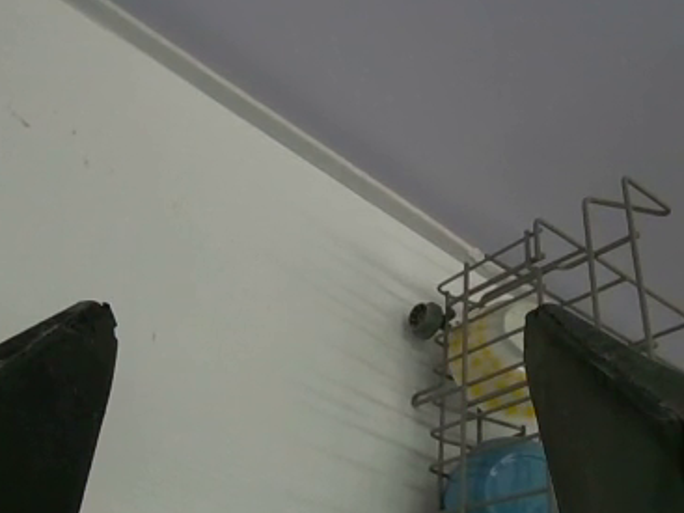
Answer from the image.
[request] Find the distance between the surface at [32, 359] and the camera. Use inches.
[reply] 4.4 inches.
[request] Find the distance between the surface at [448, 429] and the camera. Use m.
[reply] 0.657 meters.
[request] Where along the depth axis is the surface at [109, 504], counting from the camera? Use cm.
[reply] 45.7 centimeters.
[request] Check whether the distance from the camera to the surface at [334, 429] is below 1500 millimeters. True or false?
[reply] True.
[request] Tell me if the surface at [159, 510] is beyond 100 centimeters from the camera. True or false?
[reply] False.
